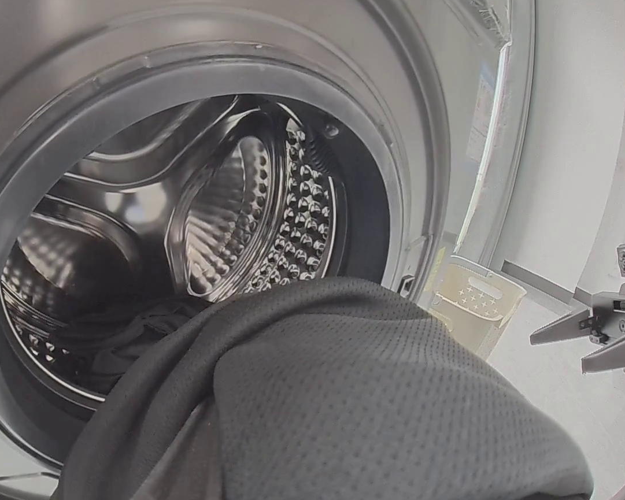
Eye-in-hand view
- What's the z-distance of the point at (125, 346) from the camera? Tell me briefly.
- It's about 11.4 inches away.
- What's the z-distance of the point at (64, 211) from the camera? Tell me briefly.
- It's about 11.6 inches away.
- What's the z-distance of the point at (307, 54) from the camera? Tell me briefly.
- It's about 5.3 inches away.
- What's the z-distance of the point at (410, 11) from the camera? Tell me briefly.
- It's about 6.4 inches away.
- What's the z-distance of the point at (407, 13) from the camera? Tell me briefly.
- It's about 6.4 inches away.
- What's the z-distance of the point at (302, 52) from the camera? Tell me briefly.
- It's about 5.2 inches away.
- What's the depth to the point at (476, 343)? Tell me briefly.
- Close to 23.4 inches.
